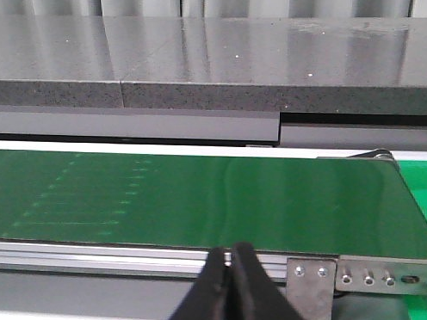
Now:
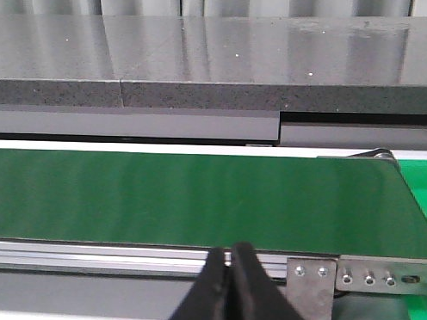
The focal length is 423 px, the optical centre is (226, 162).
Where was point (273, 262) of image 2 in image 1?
[273, 263]
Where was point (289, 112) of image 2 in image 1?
[289, 113]
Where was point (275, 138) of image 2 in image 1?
[275, 138]
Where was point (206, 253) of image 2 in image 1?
[205, 253]
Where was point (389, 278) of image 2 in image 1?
[388, 278]
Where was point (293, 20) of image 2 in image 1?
[292, 21]
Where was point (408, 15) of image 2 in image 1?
[408, 15]
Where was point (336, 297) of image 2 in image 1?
[335, 297]
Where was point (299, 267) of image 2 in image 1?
[298, 268]
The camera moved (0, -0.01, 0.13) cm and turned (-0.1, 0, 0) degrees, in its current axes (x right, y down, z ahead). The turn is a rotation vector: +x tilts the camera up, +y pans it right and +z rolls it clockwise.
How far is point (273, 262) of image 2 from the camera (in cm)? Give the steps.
Same point in image 1: (273, 263)
Lens distortion: small
Corrected for the turn = (273, 263) rotated by (0.1, 0, 0) degrees = (273, 262)
Parallax in x = 273 - 273 = 0 px, too small to triangulate
Depth ≈ 29.5 cm
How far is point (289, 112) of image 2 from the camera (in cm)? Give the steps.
Same point in image 1: (289, 113)
Lens distortion: small
Corrected for the turn = (289, 113) rotated by (0.1, 0, 0) degrees = (289, 112)
Parallax in x = 289 - 289 = 0 px, too small to triangulate
Depth ≈ 59.9 cm
